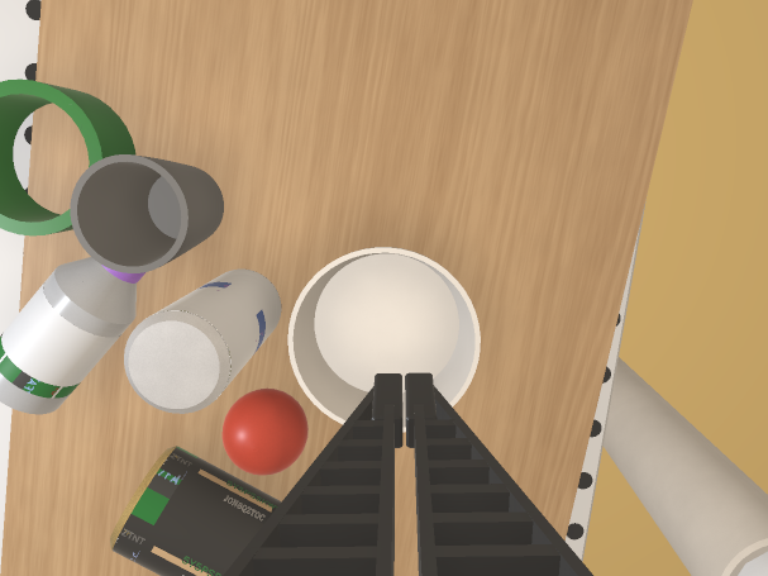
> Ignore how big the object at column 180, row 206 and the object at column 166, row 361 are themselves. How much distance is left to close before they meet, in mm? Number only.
21
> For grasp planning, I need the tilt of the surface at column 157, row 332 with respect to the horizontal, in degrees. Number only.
0
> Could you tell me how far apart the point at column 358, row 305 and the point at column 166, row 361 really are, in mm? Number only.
153
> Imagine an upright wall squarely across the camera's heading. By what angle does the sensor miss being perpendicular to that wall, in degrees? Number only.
11
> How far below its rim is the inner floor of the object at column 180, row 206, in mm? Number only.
82
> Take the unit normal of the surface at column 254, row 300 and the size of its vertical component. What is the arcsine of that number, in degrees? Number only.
0
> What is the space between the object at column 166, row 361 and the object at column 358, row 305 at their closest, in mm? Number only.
14
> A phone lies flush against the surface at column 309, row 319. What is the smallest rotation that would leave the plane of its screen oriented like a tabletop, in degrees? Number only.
79
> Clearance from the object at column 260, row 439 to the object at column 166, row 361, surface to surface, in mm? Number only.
27
